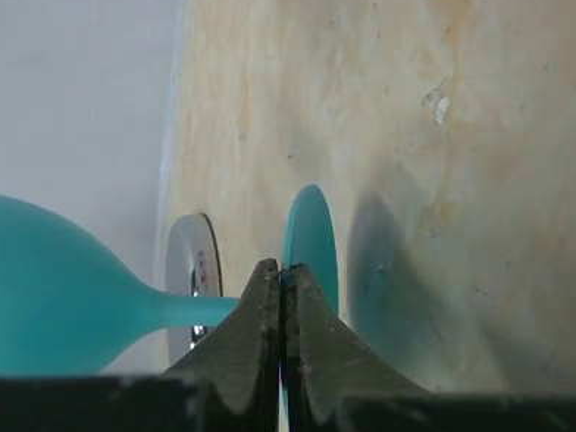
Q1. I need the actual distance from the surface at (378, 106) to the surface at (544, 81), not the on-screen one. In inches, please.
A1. 2.8 in.

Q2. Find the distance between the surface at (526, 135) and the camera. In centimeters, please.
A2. 11.9 cm.

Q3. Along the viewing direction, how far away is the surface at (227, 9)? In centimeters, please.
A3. 37.6 cm.

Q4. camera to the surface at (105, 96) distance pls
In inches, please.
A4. 24.1 in.

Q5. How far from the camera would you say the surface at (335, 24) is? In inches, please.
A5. 8.3 in.

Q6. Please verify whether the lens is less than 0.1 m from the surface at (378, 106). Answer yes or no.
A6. No.

